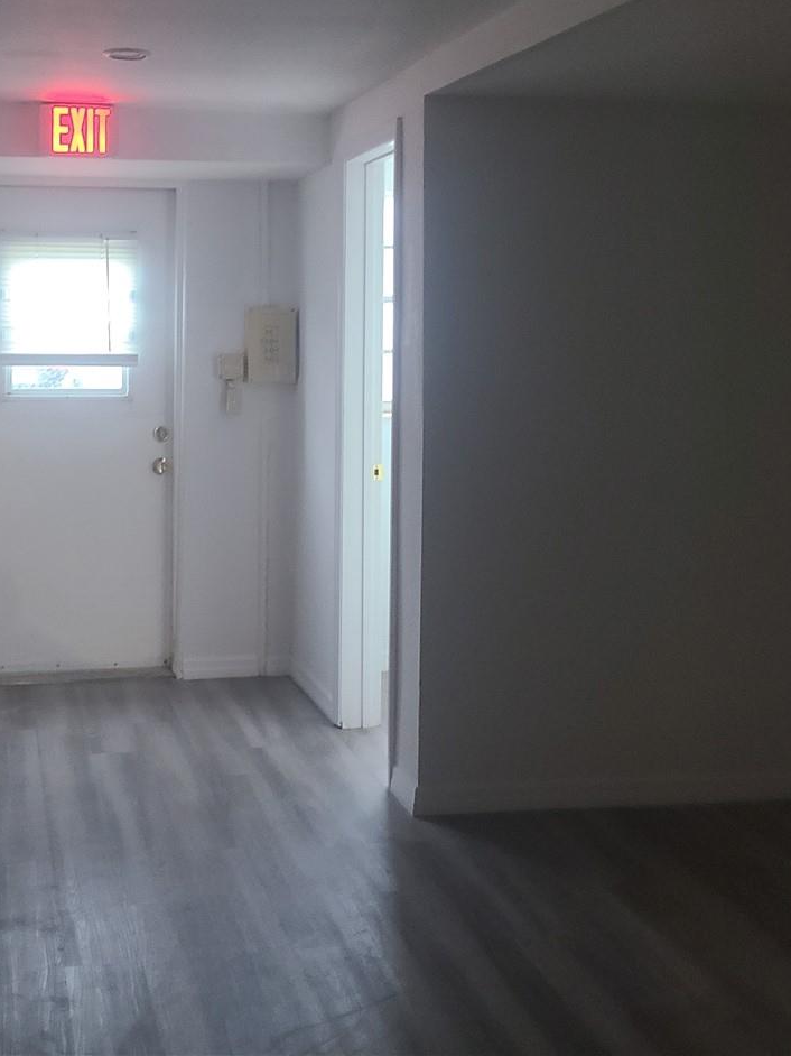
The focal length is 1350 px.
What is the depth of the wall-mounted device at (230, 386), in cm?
563.3
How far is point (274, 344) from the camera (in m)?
5.611
